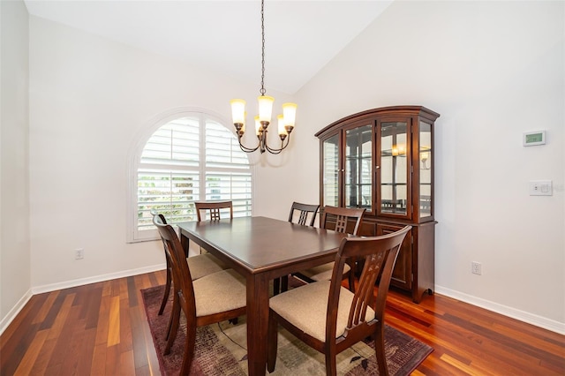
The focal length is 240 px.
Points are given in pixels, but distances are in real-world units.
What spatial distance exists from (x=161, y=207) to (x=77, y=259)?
3.37 feet

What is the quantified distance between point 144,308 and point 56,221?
1.45 metres

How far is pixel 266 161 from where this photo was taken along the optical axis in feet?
13.4

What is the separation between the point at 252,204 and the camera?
390 centimetres

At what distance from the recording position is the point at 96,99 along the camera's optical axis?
281cm

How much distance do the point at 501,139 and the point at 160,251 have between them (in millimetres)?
3977

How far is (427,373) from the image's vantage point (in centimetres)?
147

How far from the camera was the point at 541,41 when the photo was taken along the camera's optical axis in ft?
6.44

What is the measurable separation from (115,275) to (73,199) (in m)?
1.01

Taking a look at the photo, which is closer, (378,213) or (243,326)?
(243,326)

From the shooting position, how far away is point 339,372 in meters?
1.47

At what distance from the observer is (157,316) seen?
2.07 meters

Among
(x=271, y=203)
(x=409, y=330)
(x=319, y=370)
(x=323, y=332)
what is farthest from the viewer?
(x=271, y=203)

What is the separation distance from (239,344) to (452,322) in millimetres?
1755

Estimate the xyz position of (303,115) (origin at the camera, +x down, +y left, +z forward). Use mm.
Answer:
(-1295, -369, 4266)

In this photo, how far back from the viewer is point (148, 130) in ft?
10.1

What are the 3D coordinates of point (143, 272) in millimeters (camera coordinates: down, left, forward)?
(1088, 1794, 3094)

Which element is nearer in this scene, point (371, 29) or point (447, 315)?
point (447, 315)

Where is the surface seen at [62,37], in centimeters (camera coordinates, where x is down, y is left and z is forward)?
(-164, 241, 262)

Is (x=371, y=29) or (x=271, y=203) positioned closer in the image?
(x=371, y=29)

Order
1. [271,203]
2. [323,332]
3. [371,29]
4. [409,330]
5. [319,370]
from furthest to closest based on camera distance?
1. [271,203]
2. [371,29]
3. [409,330]
4. [319,370]
5. [323,332]

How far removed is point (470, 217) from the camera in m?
2.38

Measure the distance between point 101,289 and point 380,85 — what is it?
4.06m
